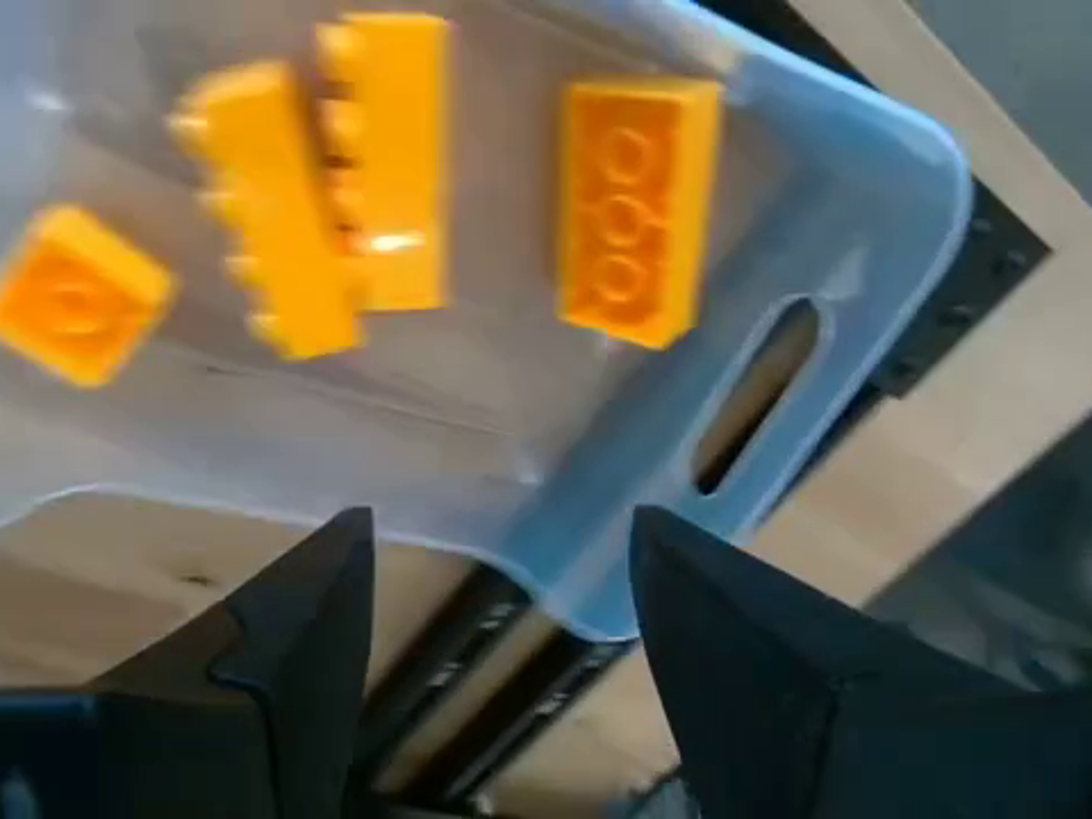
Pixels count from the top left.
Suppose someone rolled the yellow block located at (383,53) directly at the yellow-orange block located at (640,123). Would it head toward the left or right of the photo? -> right
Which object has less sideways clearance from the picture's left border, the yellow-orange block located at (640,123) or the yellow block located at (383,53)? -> the yellow block
